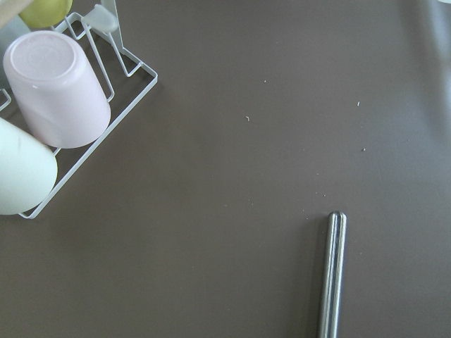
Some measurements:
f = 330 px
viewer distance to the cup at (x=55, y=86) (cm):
26
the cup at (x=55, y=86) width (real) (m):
0.07
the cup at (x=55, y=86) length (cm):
11
